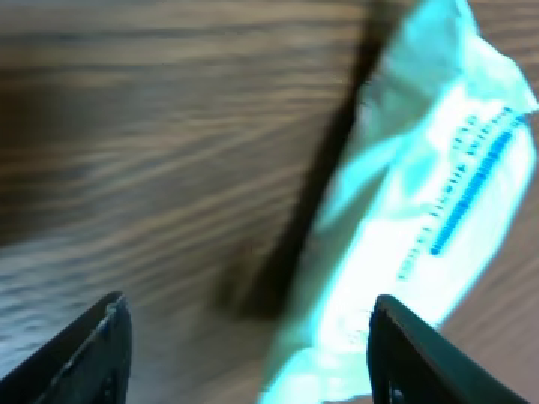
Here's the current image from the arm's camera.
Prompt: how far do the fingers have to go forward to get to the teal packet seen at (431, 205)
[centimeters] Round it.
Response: Approximately 4cm

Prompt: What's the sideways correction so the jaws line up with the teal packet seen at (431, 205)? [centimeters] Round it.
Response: 5cm to the right

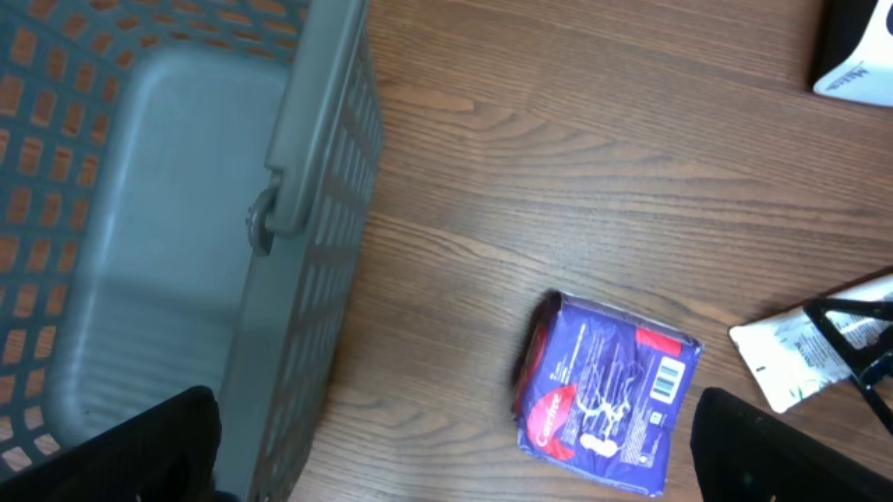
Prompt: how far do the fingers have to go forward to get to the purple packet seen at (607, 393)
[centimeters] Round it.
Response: Approximately 19cm

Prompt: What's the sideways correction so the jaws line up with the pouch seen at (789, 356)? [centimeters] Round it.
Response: 30cm to the right

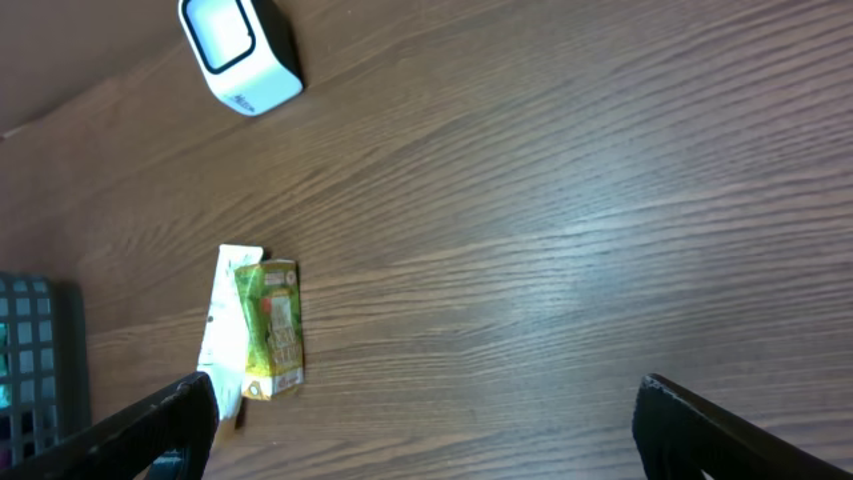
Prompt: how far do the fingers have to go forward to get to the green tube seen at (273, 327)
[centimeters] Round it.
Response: Approximately 28cm

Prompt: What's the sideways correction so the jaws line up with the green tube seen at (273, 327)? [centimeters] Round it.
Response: 15cm to the left

